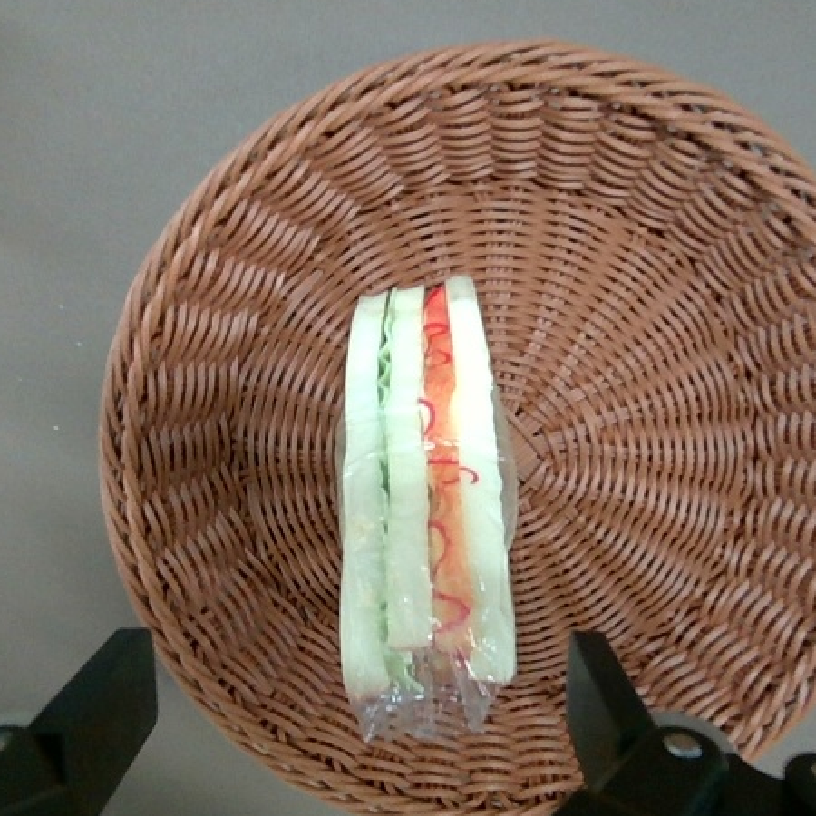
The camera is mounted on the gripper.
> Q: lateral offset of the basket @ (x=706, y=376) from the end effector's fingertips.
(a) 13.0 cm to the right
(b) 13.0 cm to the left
(a) 13.0 cm to the right
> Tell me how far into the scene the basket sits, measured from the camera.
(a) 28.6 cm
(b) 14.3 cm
(a) 28.6 cm
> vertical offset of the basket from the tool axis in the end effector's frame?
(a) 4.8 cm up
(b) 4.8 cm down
(a) 4.8 cm up
